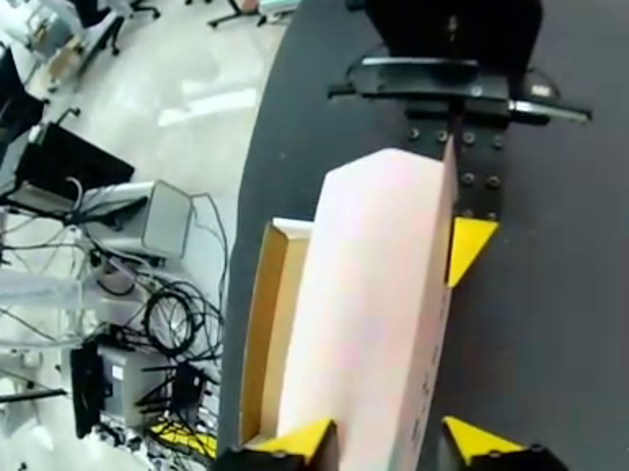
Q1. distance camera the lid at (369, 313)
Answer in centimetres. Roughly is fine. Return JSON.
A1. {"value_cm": 12}

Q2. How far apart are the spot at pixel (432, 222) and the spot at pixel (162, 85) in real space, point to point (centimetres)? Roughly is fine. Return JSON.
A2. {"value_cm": 195}

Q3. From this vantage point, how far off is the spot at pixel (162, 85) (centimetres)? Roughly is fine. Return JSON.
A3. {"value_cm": 163}

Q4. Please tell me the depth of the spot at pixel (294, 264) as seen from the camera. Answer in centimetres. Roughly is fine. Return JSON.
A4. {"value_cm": 31}

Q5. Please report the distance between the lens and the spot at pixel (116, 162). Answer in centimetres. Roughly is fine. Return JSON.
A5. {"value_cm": 137}

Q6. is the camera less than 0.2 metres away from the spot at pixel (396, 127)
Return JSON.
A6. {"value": false}

